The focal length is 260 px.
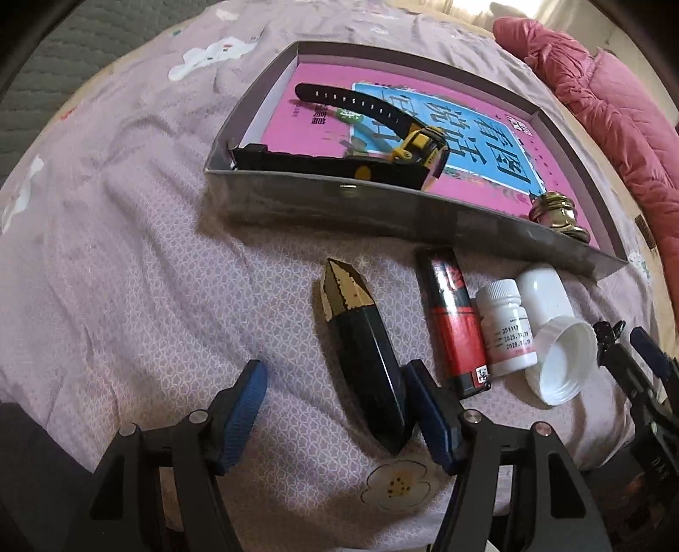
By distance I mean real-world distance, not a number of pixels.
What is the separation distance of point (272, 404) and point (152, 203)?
130mm

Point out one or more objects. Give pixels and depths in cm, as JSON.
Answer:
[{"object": "soft bed", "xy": [127, 255], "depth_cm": 10.9}, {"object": "box", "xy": [339, 204], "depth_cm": 10.7}]

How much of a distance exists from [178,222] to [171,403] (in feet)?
0.30

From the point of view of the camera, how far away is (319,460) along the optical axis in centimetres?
9.2

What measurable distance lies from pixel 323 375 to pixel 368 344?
0.078 feet

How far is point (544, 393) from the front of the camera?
0.332ft

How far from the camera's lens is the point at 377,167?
0.10 meters

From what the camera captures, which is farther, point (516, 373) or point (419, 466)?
point (516, 373)

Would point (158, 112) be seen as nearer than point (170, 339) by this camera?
No

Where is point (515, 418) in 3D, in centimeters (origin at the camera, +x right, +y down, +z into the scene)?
(9.4, 6.4, 10.3)

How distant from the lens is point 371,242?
0.13 m

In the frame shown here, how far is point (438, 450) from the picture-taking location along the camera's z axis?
69 millimetres

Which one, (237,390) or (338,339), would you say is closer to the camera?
(237,390)

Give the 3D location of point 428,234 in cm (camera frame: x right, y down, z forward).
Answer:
(4.6, -3.2, 12.3)

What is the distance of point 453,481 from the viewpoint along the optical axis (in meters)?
0.09

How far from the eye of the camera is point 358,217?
0.12 m

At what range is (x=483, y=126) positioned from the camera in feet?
0.58

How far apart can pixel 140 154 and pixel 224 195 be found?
0.411 ft
